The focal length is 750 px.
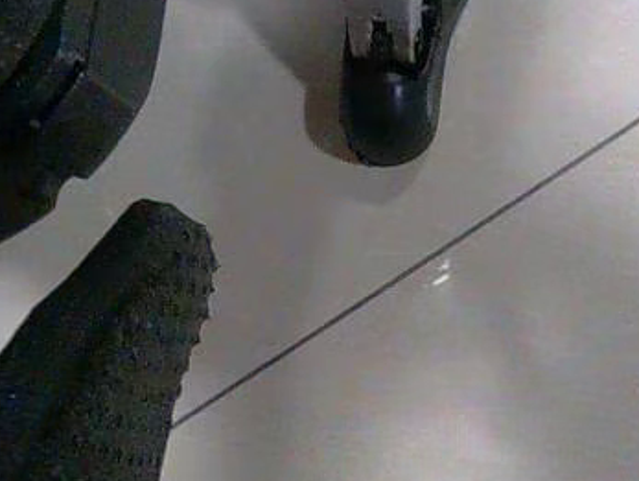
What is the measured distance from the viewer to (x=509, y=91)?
487mm

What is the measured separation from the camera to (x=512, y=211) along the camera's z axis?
488 millimetres

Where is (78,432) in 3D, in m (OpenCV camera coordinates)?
(-0.021, 0.017, 0.067)

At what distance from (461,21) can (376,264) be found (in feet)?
0.58

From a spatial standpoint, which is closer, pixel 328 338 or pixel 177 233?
pixel 177 233

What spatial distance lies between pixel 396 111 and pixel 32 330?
0.40 meters

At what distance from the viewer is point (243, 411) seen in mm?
536

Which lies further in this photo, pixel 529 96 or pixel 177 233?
pixel 529 96

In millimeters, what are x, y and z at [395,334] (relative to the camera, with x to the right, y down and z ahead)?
(53, 65, 511)

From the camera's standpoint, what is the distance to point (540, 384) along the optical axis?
484mm

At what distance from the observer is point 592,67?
47.4 cm

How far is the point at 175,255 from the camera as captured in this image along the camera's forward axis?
0.306ft

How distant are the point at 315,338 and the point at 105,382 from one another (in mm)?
457

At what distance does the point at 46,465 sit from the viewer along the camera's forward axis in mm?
63

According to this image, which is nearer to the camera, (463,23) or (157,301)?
(157,301)

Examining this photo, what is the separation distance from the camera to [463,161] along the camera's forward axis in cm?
49.6

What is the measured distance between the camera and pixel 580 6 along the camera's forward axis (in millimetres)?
475

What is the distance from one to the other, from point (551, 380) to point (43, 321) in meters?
0.45

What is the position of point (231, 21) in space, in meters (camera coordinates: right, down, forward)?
(-0.062, -0.156, 0.530)

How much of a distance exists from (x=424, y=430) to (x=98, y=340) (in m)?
0.46
